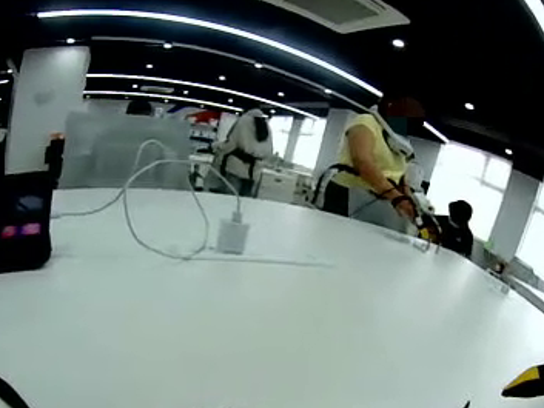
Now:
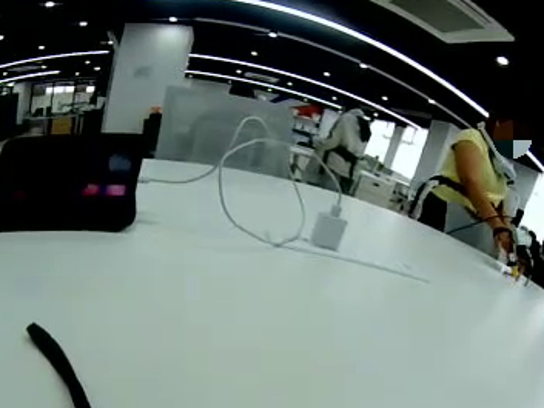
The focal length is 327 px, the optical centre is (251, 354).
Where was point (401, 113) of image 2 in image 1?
[298, 106]
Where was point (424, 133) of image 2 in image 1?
[322, 122]
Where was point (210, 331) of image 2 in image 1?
[137, 348]
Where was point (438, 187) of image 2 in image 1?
[338, 174]
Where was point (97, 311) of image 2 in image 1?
[34, 347]
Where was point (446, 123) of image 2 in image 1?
[344, 111]
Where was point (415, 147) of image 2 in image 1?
[314, 137]
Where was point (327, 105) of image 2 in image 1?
[224, 108]
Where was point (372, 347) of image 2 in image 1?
[285, 336]
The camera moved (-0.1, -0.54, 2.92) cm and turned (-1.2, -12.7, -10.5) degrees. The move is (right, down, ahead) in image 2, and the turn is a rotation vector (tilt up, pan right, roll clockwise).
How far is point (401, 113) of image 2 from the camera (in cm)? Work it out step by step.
Same point in image 1: (298, 106)
Lens distortion: too large to triangulate
Depth by eye ≈ 458.6 cm
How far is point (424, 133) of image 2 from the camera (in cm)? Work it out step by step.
Same point in image 1: (322, 122)
Lens distortion: too large to triangulate
Depth by eye ≈ 452.9 cm
